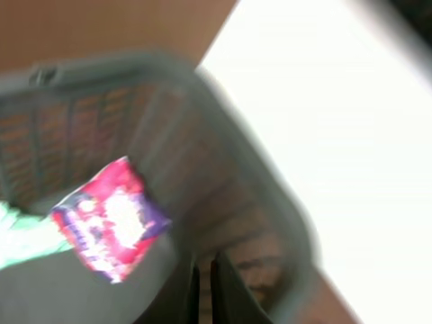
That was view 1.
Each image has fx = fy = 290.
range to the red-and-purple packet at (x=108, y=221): 40.2 cm
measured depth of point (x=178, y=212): 45.2 cm
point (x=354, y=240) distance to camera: 55.3 cm
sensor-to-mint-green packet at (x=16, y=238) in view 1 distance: 35.6 cm
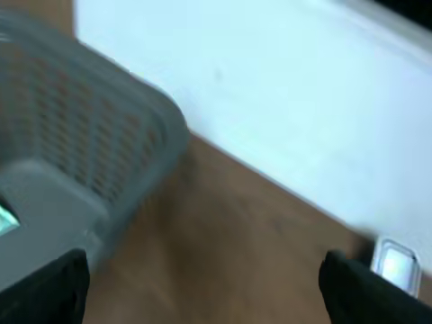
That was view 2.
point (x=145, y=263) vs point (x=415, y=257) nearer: point (x=145, y=263)
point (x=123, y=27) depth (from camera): 57.4 cm
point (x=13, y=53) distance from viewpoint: 33.6 cm
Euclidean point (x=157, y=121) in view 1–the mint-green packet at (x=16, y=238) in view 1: 23.2 cm
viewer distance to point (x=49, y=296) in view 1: 36.9 cm
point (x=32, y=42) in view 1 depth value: 32.7 cm
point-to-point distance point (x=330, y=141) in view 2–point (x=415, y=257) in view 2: 27.5 cm
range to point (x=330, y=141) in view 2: 53.8 cm
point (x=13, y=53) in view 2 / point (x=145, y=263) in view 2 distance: 35.5 cm
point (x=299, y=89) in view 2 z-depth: 50.1 cm
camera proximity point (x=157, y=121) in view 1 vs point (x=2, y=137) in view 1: point (x=2, y=137) in view 1
